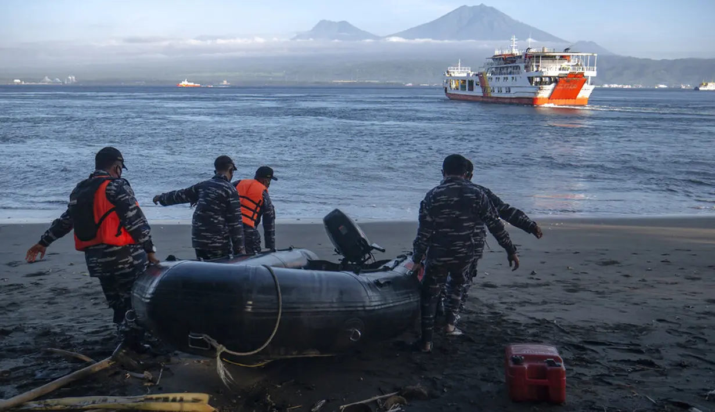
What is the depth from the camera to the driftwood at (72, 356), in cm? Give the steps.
Edges: (44, 348), (96, 361)
Actual span parallel to the image plane: about 36.9 cm
Apparent span = sqrt((96 - 44)^2 + (361 - 348)^2) = 54 px
Focal length: about 600 px
Depth = focal length * actual span / apparent span = 600 * 36.9 / 54 = 410.0 cm
